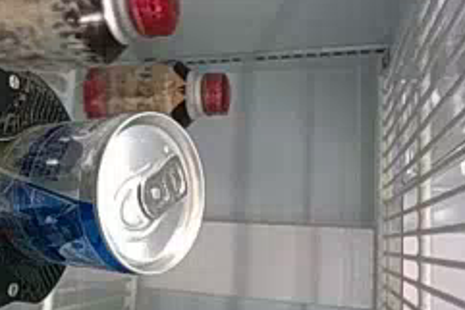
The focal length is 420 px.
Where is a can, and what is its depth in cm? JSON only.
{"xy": [83, 191], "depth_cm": 12.0}
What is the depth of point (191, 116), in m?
0.37
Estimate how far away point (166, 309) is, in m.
0.51
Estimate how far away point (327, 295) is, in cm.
44.5
